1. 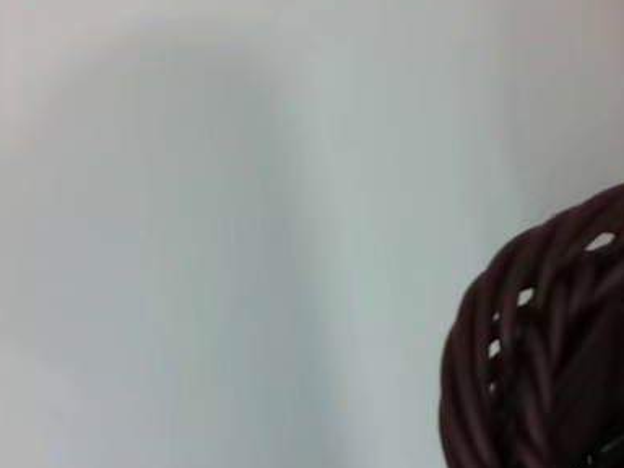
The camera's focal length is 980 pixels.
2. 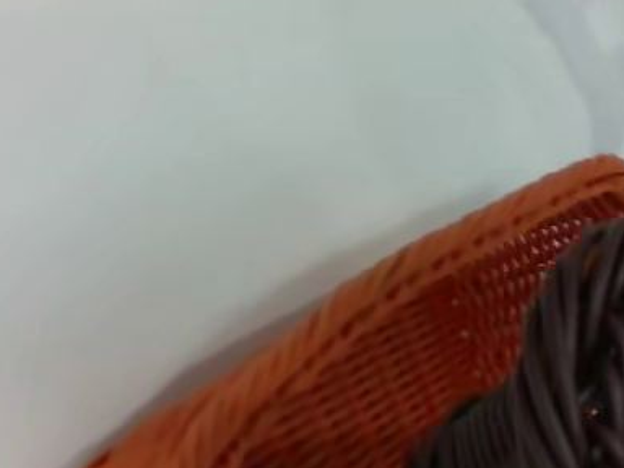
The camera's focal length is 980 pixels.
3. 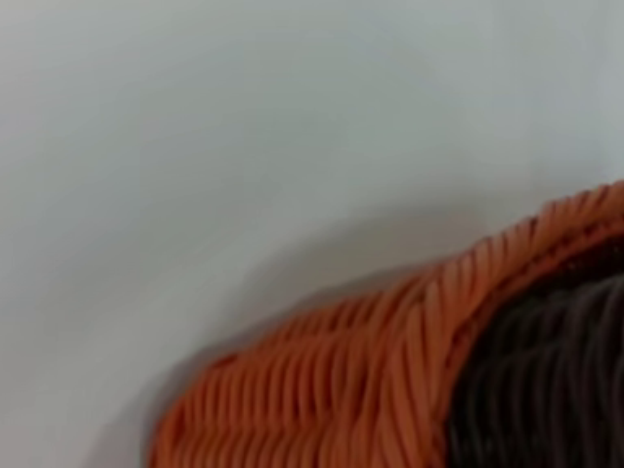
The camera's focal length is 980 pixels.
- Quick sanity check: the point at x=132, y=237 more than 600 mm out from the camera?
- No.
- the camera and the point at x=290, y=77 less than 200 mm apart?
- No.
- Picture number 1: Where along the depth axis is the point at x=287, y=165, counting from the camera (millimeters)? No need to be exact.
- About 277 mm.
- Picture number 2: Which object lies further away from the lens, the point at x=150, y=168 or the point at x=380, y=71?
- The point at x=380, y=71.
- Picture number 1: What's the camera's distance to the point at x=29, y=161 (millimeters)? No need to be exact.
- About 291 mm.
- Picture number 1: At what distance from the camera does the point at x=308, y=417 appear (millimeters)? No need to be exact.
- About 260 mm.
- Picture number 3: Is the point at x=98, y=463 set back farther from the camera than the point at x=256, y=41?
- No.
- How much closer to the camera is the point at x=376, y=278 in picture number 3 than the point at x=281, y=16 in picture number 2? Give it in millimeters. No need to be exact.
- 66 mm.
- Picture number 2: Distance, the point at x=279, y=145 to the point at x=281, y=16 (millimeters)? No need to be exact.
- About 50 mm.
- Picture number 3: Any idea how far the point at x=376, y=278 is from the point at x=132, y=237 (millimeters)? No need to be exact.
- About 104 mm.
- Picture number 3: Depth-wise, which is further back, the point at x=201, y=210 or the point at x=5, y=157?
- The point at x=201, y=210.
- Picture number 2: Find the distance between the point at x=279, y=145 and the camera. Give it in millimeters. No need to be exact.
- About 383 mm.
